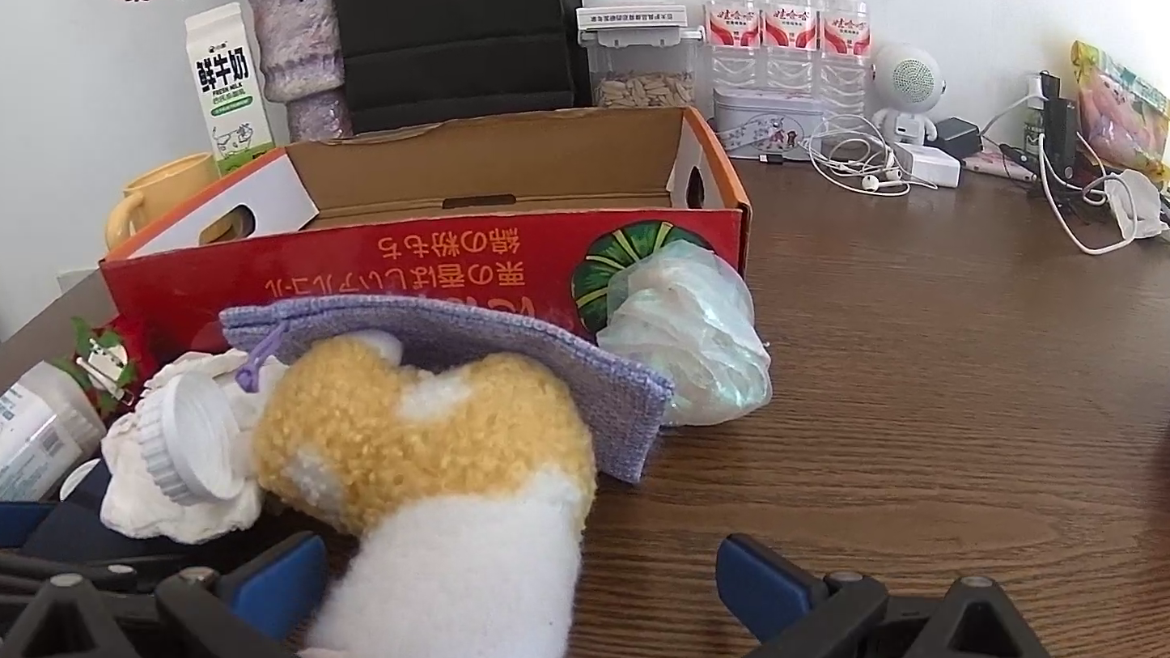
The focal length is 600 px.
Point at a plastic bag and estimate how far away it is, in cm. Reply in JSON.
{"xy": [682, 317], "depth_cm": 18.5}
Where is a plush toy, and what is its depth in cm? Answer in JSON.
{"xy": [462, 477], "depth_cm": 13.9}
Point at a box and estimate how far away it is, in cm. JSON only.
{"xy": [403, 226], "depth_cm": 22.9}
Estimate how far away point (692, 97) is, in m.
0.51
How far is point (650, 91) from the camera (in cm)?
51.3
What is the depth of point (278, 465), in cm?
15.7
